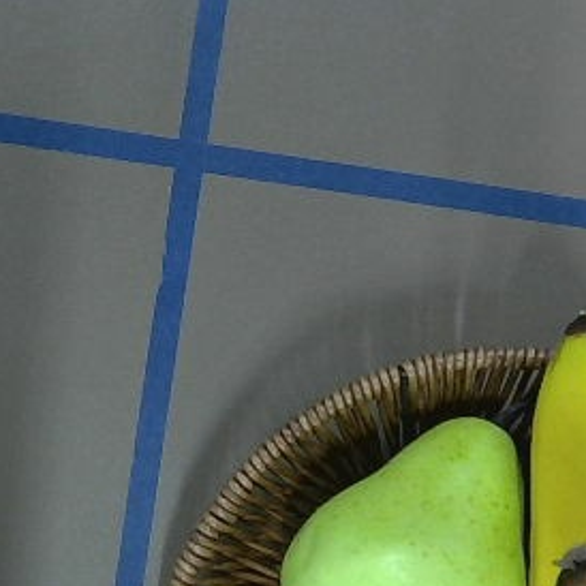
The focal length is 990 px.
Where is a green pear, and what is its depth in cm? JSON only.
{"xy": [405, 574], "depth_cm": 28.4}
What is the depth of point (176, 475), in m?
0.35
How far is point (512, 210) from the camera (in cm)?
35.3
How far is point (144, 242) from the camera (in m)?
0.35
